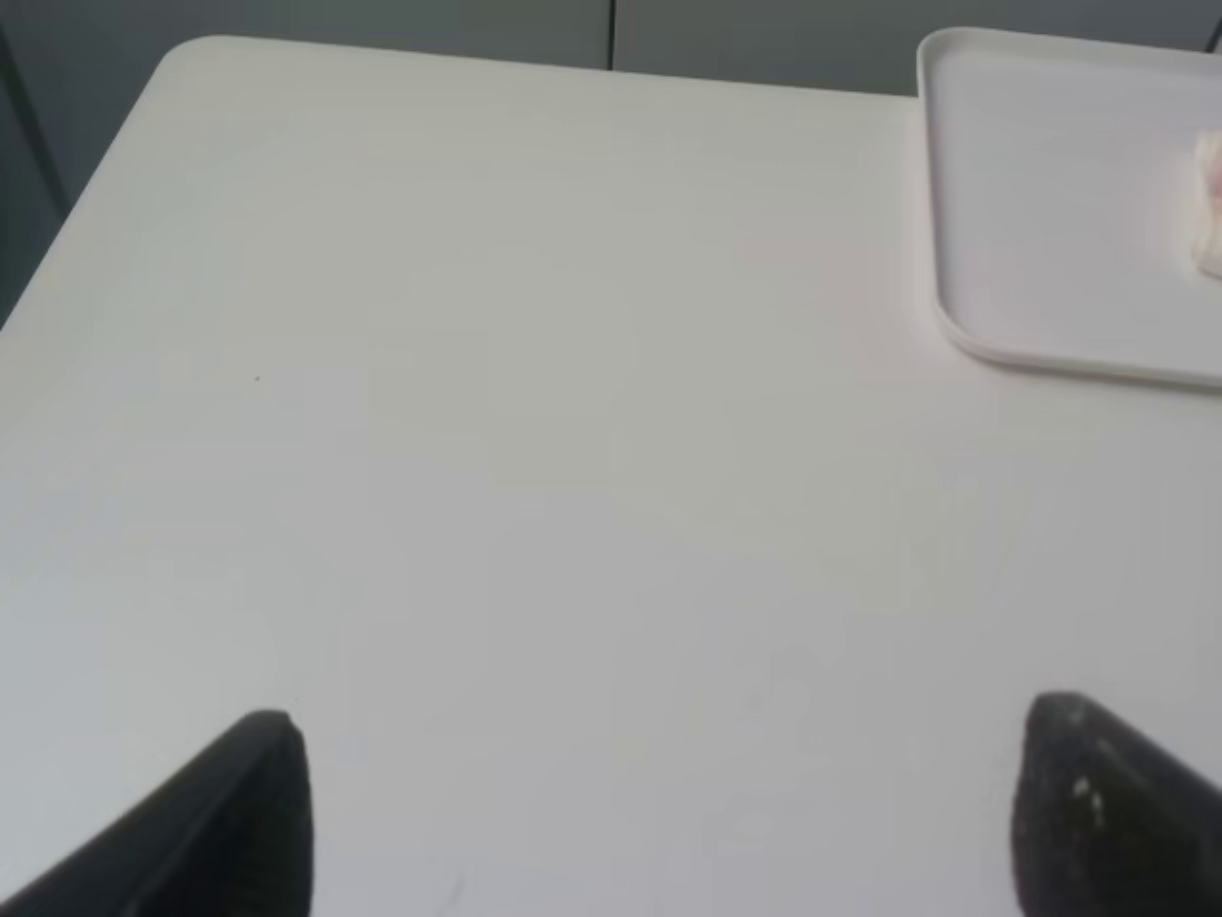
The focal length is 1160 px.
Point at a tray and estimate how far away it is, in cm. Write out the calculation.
Location: (1070, 213)
Opposite edges: (930, 210), (1207, 210)
Apparent size = 1207 - 930 = 277 px
Real size ~ 14.3 cm
Distance = focal length * real size / apparent size = 1160 * 14.3 / 277 = 59.9 cm
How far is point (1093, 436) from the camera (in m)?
0.50
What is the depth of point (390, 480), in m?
0.46
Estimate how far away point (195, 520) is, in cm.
44.1
